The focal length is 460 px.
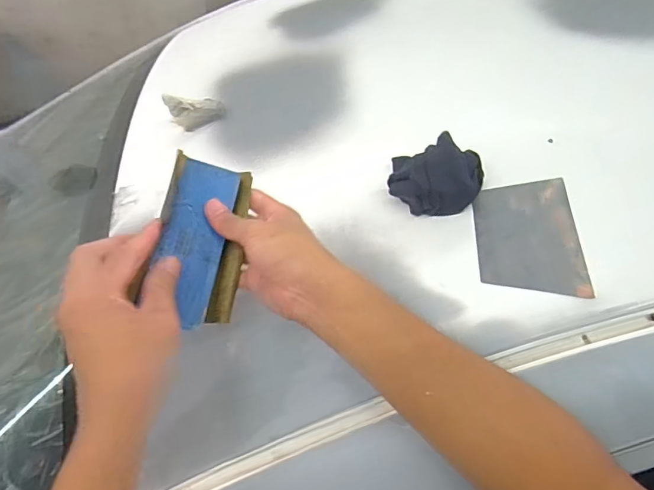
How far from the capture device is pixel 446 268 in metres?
0.441

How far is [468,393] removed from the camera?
310 mm

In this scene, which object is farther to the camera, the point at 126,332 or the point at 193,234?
the point at 193,234

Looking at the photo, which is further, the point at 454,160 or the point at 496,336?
the point at 454,160

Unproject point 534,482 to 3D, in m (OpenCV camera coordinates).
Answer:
(0.133, 0.152, 0.287)

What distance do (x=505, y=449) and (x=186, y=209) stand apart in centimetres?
30.9

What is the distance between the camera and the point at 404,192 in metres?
0.461

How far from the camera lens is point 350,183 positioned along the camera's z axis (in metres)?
0.545

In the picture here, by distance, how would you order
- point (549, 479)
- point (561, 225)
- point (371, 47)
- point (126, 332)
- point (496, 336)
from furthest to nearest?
point (371, 47), point (561, 225), point (496, 336), point (126, 332), point (549, 479)

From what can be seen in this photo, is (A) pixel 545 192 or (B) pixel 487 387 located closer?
(B) pixel 487 387

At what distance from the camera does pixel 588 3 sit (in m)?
0.753

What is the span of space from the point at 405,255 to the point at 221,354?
20.1 centimetres

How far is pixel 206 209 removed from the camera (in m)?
0.406

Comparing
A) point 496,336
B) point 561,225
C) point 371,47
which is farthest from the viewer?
point 371,47

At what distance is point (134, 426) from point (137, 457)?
0.066 feet

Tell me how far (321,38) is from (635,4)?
51.8 centimetres

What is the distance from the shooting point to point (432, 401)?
0.319 metres

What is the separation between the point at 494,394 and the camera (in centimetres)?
30.8

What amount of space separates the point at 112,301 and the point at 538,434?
0.296 metres

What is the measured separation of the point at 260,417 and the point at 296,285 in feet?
0.462

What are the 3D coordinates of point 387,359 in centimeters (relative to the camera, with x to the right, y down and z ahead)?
(4.5, 8.3, 33.2)

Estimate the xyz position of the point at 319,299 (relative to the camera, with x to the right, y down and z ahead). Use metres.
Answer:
(-0.004, 0.041, 0.348)

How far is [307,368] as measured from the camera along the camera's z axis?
42.4cm
